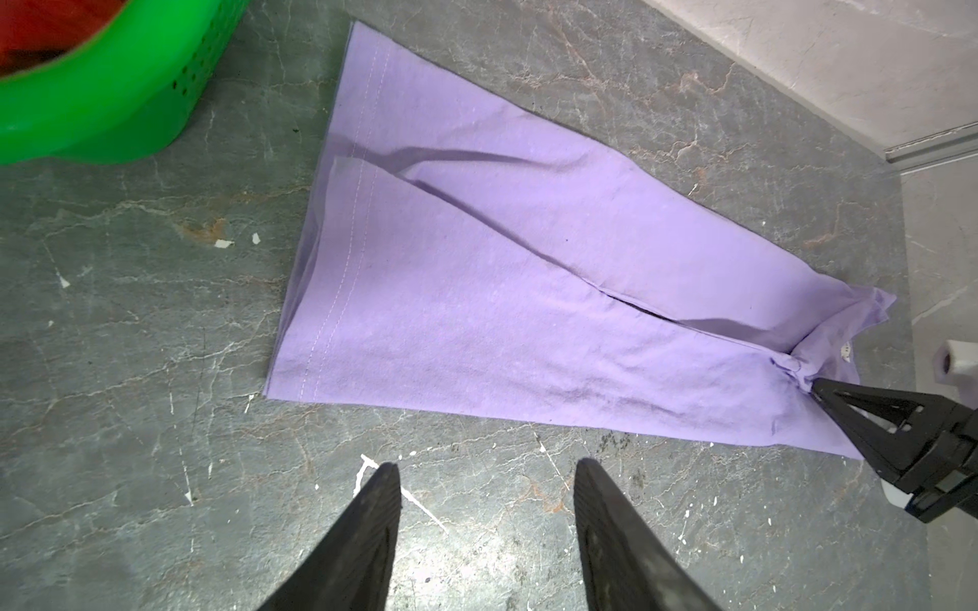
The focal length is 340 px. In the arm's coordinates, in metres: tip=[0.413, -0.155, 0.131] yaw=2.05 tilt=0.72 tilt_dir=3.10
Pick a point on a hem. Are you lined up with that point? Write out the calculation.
Hem: pixel (327, 296)
Spot straight below the gripper: (405, 415)
Gap right in the picture: about -0.045 m
Gap up in the picture: about 0.063 m
Picture right, in the arm's axes = (cos(yaw), sin(yaw)) = (cos(2.05), sin(2.05)) = (-0.461, 0.887)
Picture up, in the arm's axes = (-sin(yaw), cos(yaw)) = (-0.887, -0.461)
Move = gap right * picture right + gap up * picture up = -0.045 * (-0.461, 0.887) + 0.063 * (-0.887, -0.461) = (-0.035, -0.069) m
Goal = tip + move = (0.413, -0.155) + (-0.035, -0.069) = (0.378, -0.224) m
Distance to move = sqrt((-0.035)^2 + (-0.069)^2) = 0.077 m
Lined up (within 0.02 m)? 0.077 >= 0.02, so no
